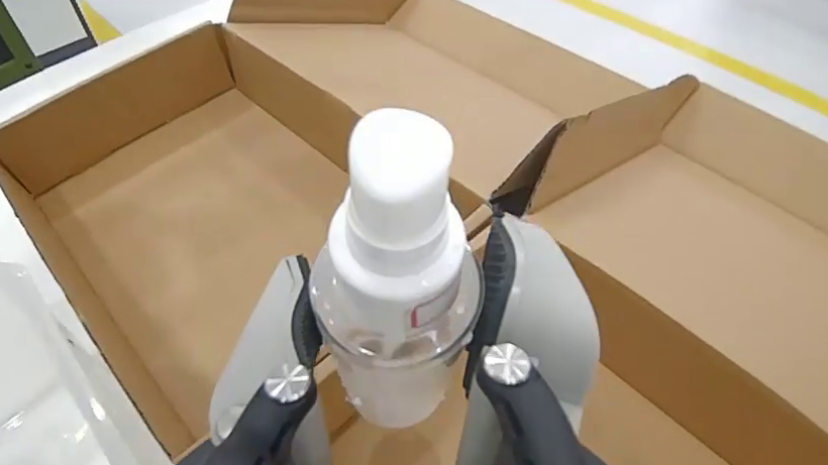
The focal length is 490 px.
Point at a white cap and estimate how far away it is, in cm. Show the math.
Pixel: (396, 206)
Edge pixels: (392, 275), (409, 111)
Apparent span = sqrt((409 - 392)**2 + (275 - 111)**2) = 165 px
Physical span ~ 2.8 cm
Depth = focal length * physical span / apparent span = 490 * 2.8 / 165 = 8.3 cm
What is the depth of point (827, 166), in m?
0.334
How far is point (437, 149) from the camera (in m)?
0.077
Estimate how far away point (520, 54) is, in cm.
46.2
